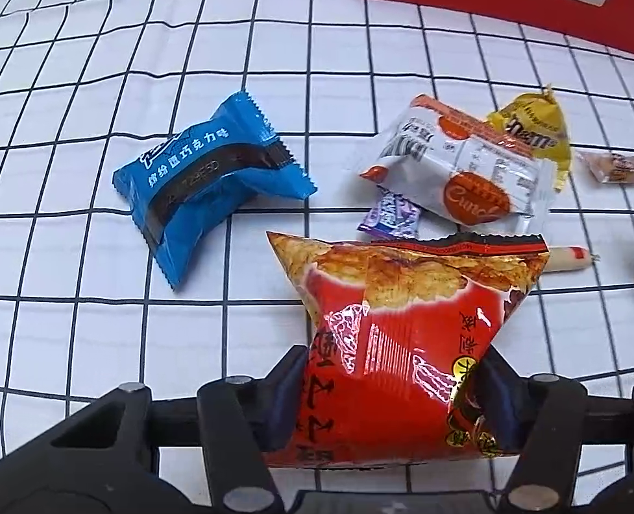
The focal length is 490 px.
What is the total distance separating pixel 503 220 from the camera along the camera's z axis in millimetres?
204

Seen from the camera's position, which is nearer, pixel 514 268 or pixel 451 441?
pixel 451 441

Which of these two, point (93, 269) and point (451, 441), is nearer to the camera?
point (451, 441)

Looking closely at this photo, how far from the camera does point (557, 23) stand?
0.293 meters

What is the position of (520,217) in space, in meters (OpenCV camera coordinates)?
(0.089, -0.017, 0.199)

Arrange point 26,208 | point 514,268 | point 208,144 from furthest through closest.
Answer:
point 26,208
point 208,144
point 514,268

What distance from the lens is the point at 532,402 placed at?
9.0 centimetres

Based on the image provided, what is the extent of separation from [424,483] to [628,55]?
0.344 metres

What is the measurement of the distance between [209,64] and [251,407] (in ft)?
0.763

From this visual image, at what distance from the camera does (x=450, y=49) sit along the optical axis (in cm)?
28.7

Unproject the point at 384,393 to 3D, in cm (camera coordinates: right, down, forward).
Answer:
(1.6, 3.5, 11.9)

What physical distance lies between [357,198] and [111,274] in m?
0.127

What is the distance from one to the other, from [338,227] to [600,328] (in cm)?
14.3

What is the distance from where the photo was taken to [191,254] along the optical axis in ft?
0.739

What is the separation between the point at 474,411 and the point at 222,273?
0.140 meters

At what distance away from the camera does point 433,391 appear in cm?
11.7

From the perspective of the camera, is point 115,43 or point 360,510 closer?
point 360,510

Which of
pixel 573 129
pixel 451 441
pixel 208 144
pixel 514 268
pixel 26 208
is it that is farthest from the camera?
pixel 573 129

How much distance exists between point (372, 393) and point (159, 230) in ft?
0.418

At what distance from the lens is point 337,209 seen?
238mm

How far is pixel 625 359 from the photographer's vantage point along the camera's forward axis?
207 millimetres

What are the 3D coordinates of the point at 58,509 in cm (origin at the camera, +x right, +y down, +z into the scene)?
(-3.8, 3.5, 5.5)

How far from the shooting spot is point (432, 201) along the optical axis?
0.706 ft
